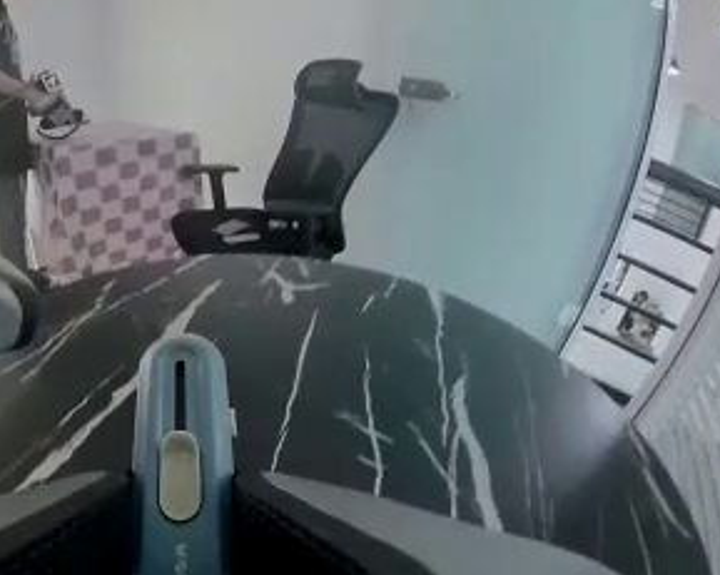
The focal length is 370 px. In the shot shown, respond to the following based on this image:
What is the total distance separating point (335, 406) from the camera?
33.9cm

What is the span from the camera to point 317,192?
151.4cm

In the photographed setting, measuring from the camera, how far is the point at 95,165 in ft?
3.43

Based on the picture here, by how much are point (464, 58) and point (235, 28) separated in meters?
1.15

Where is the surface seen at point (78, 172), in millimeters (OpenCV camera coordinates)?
(-912, -413, 993)

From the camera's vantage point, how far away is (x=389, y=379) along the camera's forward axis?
1.286 ft

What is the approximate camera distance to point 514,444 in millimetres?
352

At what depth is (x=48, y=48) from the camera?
1.75m

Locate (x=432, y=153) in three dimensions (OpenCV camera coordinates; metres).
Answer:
(0.321, -0.552, 1.634)

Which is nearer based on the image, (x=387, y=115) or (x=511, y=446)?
(x=511, y=446)

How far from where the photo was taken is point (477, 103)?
1.50m

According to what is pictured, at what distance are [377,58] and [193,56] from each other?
3.672ft

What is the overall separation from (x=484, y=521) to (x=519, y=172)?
59.95 inches

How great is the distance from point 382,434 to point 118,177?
130.6 centimetres

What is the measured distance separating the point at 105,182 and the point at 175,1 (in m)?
1.50

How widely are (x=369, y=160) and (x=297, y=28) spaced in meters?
0.72

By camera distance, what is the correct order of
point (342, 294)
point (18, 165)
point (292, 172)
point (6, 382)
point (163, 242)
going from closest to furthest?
point (6, 382), point (342, 294), point (18, 165), point (163, 242), point (292, 172)

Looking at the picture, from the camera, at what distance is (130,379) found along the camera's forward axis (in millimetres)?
296

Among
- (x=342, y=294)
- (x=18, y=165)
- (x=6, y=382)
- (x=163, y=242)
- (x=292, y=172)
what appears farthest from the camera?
(x=292, y=172)

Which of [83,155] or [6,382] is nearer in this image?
[6,382]

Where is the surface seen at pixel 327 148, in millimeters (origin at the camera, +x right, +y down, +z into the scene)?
(-105, -553, 1490)

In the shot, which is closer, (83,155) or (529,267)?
(83,155)

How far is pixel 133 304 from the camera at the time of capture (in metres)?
0.40
